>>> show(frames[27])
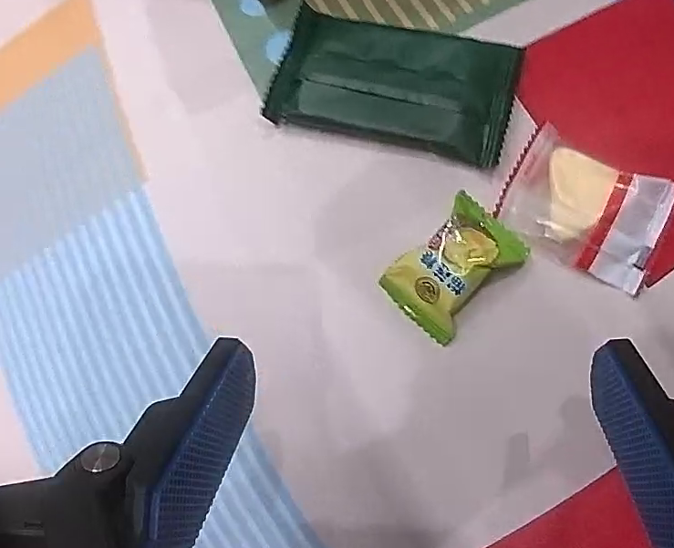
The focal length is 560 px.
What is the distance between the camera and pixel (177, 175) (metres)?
0.217

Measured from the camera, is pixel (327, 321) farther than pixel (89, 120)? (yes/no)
no

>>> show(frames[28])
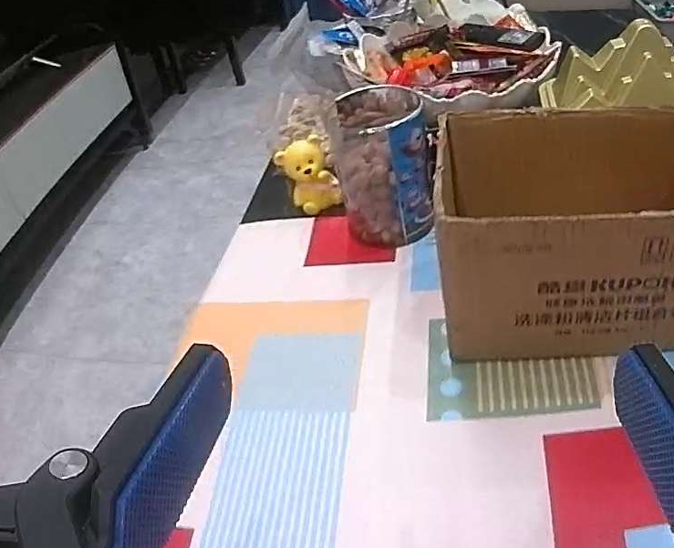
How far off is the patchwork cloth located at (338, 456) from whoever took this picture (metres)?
0.413

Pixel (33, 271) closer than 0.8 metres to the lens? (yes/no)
no

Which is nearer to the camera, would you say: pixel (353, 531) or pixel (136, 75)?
pixel (353, 531)

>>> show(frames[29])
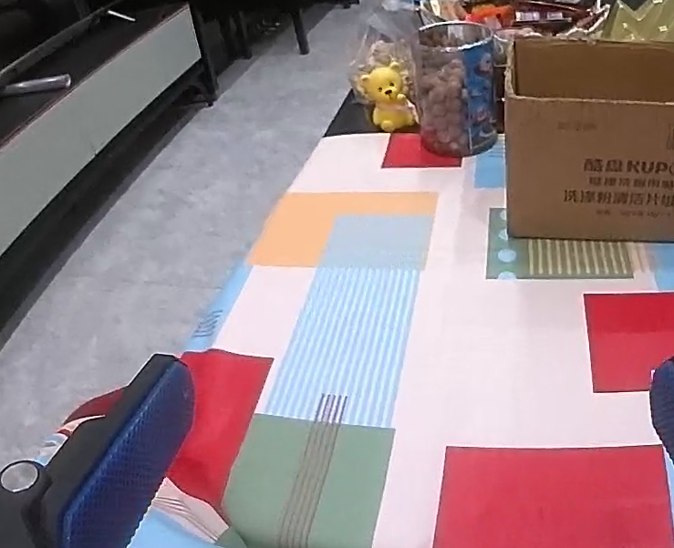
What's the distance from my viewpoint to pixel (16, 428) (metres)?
0.990

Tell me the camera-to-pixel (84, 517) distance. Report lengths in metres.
0.075

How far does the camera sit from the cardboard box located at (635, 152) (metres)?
0.412

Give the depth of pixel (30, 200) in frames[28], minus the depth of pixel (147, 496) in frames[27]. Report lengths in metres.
1.234

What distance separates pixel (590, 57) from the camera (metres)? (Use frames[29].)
0.501

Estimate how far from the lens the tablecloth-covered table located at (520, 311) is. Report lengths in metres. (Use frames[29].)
0.451

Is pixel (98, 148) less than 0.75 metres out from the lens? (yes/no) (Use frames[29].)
no

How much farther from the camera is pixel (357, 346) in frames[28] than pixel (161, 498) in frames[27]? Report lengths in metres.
0.413

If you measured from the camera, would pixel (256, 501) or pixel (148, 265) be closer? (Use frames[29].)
pixel (256, 501)

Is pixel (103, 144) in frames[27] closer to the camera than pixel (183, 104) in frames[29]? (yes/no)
yes

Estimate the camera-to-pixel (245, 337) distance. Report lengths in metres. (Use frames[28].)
0.527

